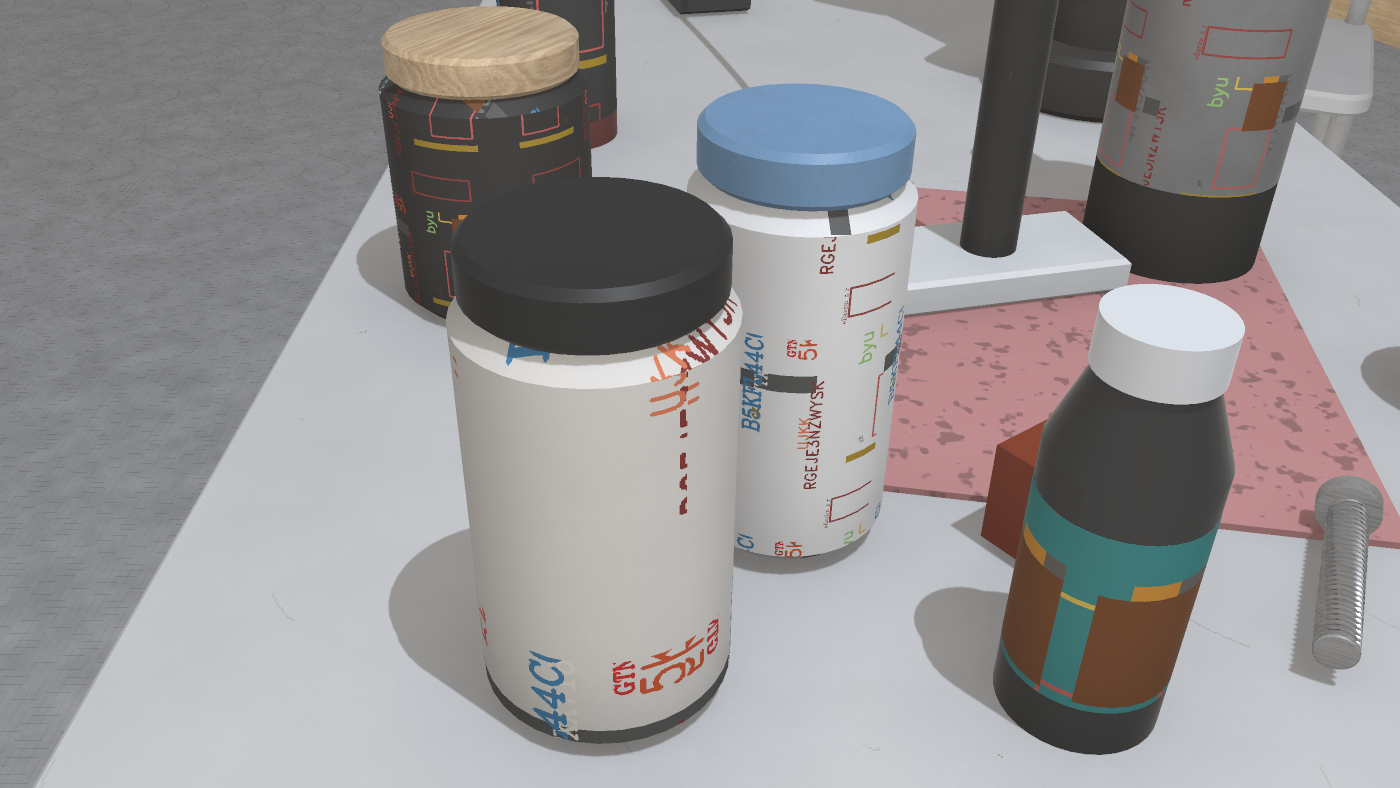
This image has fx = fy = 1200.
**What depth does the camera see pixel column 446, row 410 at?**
Roughly 43.0 centimetres.

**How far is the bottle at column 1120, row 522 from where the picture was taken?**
Roughly 26.4 centimetres.

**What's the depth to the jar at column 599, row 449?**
Roughly 24.7 centimetres.

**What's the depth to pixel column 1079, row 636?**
Roughly 28.3 centimetres.

